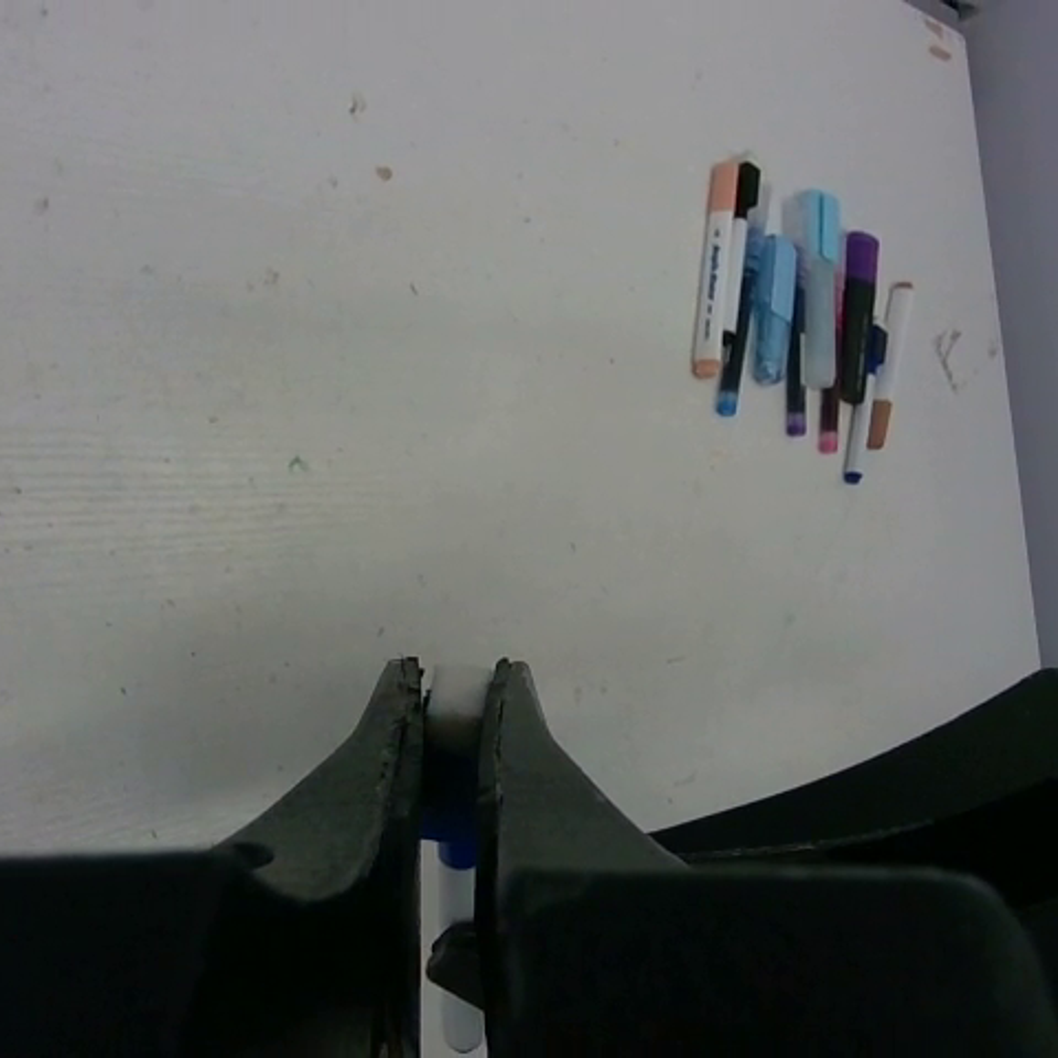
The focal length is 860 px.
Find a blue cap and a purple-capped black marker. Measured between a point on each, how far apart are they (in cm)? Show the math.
Blue cap: at (816, 203), depth: about 50.0 cm
Purple-capped black marker: at (860, 247), depth: about 52.3 cm
Offset in the image plane: about 3.9 cm
Depth offset = 52.3 - 50.0 = 2.3 cm
Distance = sqrt(offset in the image plane^2 + depth offset^2) = sqrt(3.9^2 + 2.3^2) = 4.5 cm
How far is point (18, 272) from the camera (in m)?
0.26
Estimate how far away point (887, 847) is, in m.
0.14
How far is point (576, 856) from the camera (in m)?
0.07
